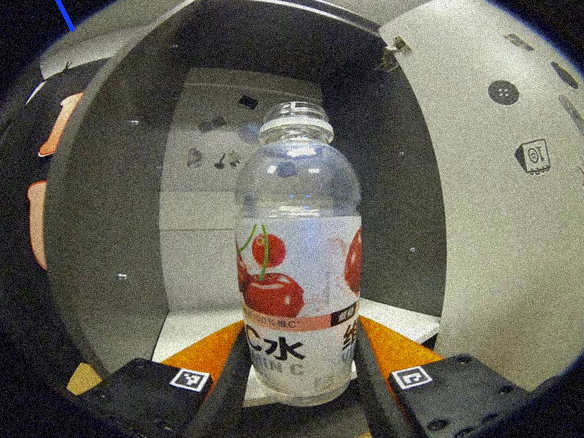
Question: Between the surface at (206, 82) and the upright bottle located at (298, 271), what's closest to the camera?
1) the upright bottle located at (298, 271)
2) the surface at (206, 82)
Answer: 1

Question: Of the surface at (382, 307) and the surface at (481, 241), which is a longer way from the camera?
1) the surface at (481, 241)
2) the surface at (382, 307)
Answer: 2

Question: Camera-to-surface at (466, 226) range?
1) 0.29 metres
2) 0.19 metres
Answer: 2

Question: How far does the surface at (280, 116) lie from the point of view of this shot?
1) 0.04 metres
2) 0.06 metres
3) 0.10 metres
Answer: 3

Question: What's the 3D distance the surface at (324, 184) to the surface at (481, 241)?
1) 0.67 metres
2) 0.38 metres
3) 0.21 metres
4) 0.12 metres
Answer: 3

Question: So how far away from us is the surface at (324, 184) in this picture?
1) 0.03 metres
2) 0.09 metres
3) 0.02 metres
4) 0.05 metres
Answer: 2

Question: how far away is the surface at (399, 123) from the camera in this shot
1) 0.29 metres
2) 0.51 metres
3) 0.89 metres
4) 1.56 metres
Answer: 1

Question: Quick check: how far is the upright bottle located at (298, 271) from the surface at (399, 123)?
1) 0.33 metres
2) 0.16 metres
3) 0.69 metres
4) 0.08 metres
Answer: 1

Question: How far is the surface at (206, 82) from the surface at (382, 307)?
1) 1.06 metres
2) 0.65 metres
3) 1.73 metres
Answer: 2

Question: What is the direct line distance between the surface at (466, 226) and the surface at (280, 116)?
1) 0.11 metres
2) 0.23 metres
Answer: 2

